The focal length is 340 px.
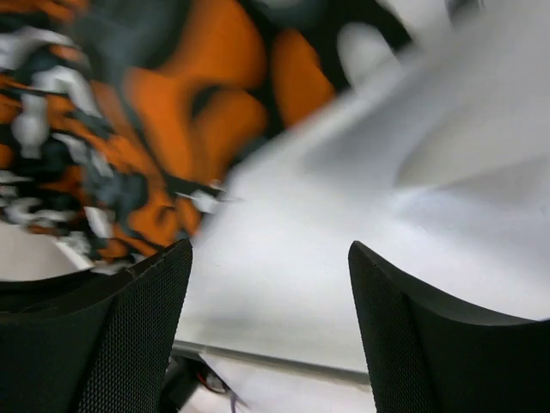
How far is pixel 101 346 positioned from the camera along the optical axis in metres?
0.076

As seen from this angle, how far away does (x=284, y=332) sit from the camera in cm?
31.6

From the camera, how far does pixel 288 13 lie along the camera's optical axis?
0.139 meters

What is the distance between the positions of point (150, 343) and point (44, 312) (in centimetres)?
4.1

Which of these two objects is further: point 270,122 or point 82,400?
point 270,122

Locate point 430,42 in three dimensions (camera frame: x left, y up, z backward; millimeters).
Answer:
(-52, 56, -117)

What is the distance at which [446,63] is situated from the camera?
0.118 metres

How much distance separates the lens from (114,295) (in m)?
0.085

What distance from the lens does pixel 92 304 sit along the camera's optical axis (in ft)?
0.257

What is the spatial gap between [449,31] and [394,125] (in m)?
0.040

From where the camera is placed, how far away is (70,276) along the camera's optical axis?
338 millimetres

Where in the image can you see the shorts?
(129,129)

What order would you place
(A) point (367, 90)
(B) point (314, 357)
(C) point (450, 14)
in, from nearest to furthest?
1. (C) point (450, 14)
2. (A) point (367, 90)
3. (B) point (314, 357)

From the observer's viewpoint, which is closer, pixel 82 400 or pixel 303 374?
pixel 82 400

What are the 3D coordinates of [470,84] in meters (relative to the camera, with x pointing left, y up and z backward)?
(-0.066, 0.042, -0.117)

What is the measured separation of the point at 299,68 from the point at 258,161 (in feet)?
0.214

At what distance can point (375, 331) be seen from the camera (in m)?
0.107

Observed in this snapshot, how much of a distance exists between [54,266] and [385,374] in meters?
0.836
